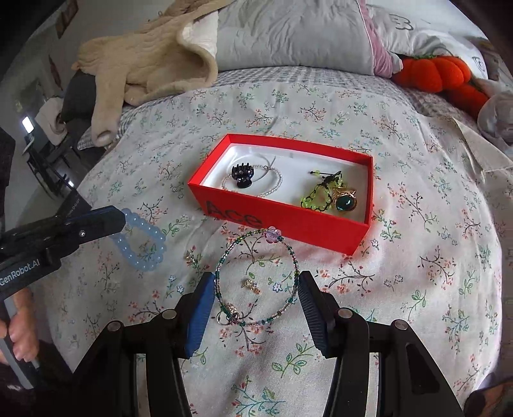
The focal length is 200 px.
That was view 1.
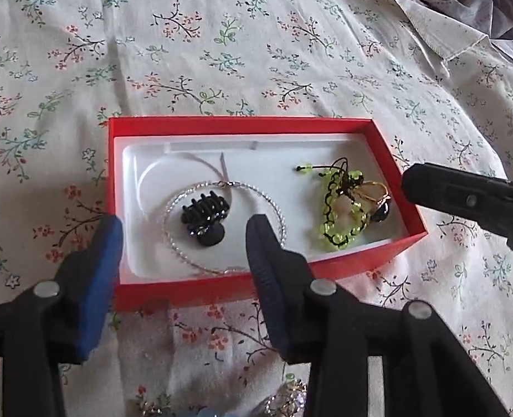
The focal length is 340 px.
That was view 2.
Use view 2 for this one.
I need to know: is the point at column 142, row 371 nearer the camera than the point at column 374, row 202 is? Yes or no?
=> yes
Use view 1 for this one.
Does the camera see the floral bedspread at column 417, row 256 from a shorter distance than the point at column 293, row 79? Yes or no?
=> yes
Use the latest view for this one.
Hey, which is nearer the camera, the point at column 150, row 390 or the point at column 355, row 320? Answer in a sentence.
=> Of the point at column 150, row 390 and the point at column 355, row 320, the shallower in depth is the point at column 355, row 320.
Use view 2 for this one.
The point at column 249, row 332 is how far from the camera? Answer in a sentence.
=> The point at column 249, row 332 is at a depth of 18.6 centimetres.
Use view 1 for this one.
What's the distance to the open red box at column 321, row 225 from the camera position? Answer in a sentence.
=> The open red box at column 321, row 225 lies at roughly 16.0 centimetres from the camera.
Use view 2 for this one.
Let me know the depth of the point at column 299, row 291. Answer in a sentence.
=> The range from the camera to the point at column 299, row 291 is 8.7 centimetres.
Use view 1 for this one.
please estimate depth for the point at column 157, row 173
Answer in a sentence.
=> Looking through the camera, the point at column 157, row 173 is about 31.8 centimetres away.
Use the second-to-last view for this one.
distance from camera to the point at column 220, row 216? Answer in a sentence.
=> The point at column 220, row 216 lies at roughly 22.9 centimetres from the camera.
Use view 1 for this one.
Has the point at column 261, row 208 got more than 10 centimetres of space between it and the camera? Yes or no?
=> yes
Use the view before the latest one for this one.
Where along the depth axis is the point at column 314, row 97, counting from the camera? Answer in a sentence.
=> The distance between the camera and the point at column 314, row 97 comes out to 34.1 centimetres.
